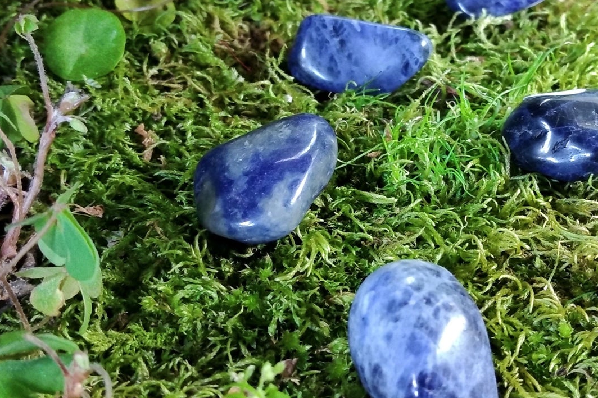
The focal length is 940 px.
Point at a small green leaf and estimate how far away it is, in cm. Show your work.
Pixel: (84, 44)
Endpoints: (44, 56), (125, 31)
Size in pixels = √((125 - 44)² + (56 - 31)²) = 85 px
Actual size ≈ 1.3 cm
Distance from the camera = focal length · actual size / size in pixels = 940 · 1.3 / 85 = 14.4 cm
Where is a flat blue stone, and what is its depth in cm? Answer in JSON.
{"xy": [424, 356], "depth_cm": 11.8}
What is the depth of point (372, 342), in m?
0.122
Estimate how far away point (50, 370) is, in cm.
11.6
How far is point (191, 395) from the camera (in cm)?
12.5
